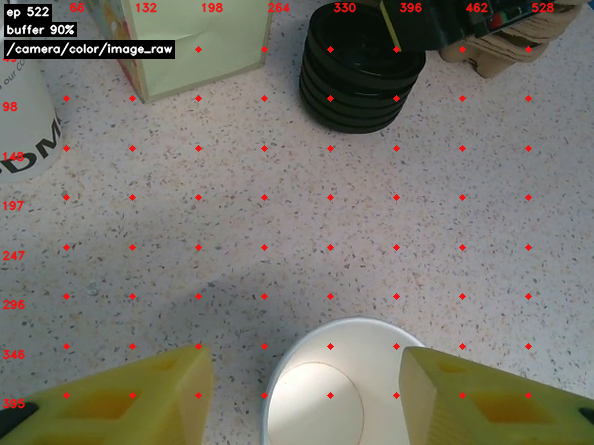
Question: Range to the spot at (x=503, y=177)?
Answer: 346 mm

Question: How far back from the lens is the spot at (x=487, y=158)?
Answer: 352 mm

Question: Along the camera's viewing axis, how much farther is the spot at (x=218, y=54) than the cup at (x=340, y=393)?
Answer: 54 mm

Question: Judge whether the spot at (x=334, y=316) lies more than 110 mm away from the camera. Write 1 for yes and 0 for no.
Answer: 1

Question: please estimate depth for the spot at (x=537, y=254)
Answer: 320 mm

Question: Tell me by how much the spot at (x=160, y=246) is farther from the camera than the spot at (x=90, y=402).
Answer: 192 mm

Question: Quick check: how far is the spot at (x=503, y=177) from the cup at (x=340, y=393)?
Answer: 241 mm

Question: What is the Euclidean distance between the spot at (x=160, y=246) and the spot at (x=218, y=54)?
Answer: 155 mm

